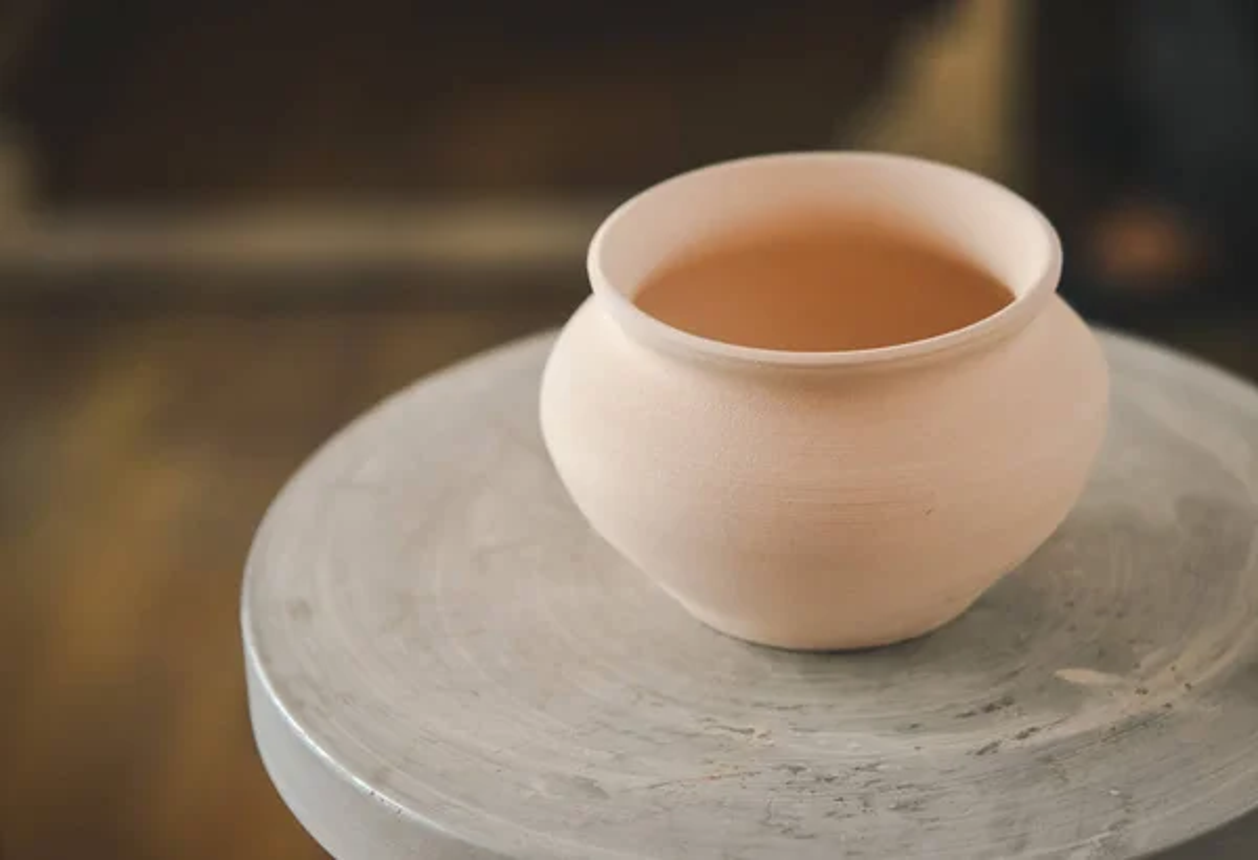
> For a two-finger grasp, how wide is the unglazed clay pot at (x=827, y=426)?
roughly 12.3 cm
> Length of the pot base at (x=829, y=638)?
roughly 7.2 cm
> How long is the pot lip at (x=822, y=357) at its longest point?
roughly 10.1 cm
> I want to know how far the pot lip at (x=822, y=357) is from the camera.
roughly 49.4 cm
